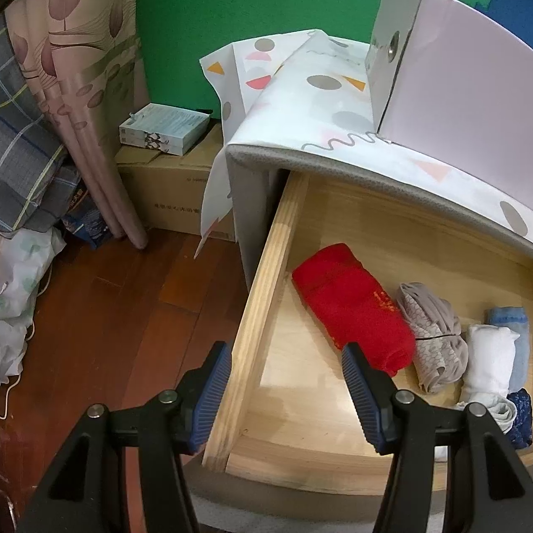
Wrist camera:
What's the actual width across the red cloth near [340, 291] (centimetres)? Approximately 6.1 centimetres.
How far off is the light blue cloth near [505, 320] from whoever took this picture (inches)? Approximately 8.2 inches.
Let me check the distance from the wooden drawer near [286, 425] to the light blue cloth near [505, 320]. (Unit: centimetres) Close to 25.9 centimetres.
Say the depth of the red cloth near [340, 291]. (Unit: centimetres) I'd say 21.0 centimetres.
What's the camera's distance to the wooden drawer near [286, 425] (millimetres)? Roughly 197 millimetres.
